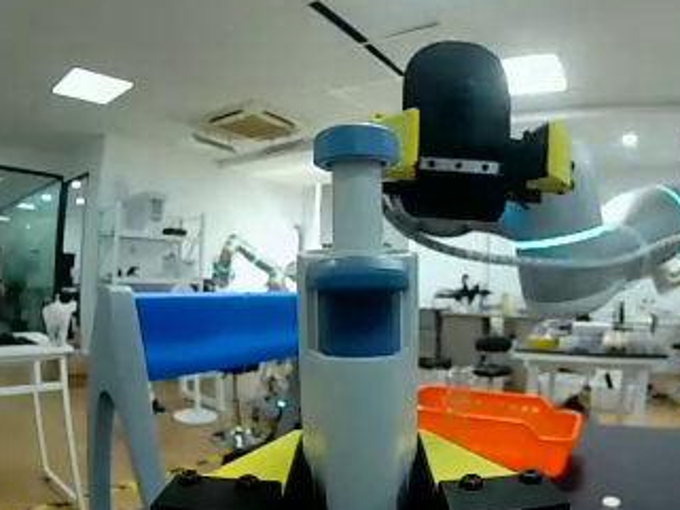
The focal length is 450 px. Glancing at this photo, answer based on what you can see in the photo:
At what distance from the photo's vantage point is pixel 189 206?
17.530ft

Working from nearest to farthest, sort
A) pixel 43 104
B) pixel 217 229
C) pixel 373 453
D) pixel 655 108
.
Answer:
pixel 373 453 → pixel 655 108 → pixel 43 104 → pixel 217 229

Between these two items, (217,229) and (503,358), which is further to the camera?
(217,229)

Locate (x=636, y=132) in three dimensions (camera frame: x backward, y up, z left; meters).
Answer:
(-3.551, 1.214, -2.845)

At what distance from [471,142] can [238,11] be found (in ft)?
8.951

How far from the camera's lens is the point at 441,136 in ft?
0.763

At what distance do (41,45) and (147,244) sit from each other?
8.921 ft

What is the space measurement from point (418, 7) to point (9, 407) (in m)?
3.905

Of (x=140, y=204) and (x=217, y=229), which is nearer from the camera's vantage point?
(x=140, y=204)

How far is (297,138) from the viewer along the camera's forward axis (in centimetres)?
492.4

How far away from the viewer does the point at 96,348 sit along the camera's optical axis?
0.994 feet

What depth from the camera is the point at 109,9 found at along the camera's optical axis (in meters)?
2.239

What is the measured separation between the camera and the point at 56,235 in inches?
201.05

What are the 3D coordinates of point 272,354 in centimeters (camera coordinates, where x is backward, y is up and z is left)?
(-42.4, -9.6, 6.6)

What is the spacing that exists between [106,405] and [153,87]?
12.531 feet

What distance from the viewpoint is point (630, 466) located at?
0.538 metres

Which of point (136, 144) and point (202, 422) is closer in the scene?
point (202, 422)

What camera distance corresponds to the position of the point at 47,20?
2.192 m

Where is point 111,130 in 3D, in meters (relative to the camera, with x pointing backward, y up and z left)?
(-4.405, 1.395, 2.541)

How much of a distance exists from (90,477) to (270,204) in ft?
20.691

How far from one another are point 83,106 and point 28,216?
2088mm

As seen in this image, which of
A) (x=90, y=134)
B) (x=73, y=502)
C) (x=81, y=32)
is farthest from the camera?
(x=90, y=134)

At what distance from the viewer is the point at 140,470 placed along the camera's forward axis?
0.267 meters
